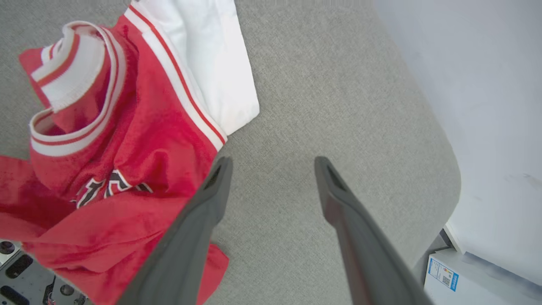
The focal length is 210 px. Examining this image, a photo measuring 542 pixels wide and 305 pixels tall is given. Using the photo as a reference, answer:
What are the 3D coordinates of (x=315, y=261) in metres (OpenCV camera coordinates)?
(0.060, 0.147, 0.272)

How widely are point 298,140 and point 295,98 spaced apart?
0.161 feet

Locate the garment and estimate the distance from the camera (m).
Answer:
(127, 140), 0.157 m

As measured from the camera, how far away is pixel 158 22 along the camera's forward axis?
0.174 metres

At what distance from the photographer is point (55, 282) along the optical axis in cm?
20.3

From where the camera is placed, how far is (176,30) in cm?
18.1

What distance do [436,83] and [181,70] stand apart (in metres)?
0.504

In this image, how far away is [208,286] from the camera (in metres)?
0.211

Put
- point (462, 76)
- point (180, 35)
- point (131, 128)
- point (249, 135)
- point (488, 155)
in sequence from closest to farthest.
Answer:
point (131, 128) → point (180, 35) → point (249, 135) → point (462, 76) → point (488, 155)

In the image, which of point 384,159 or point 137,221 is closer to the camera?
point 137,221

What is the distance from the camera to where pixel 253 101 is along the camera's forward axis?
8.75 inches

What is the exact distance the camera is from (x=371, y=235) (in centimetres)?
6.6

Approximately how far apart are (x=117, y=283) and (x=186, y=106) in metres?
0.159

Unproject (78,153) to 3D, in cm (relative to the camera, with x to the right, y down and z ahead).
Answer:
(-13.6, 0.2, 14.2)

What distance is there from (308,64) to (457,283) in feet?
3.404

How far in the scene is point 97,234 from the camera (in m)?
0.152

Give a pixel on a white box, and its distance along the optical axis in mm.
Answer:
(457, 275), 747 mm

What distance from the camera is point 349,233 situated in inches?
2.73
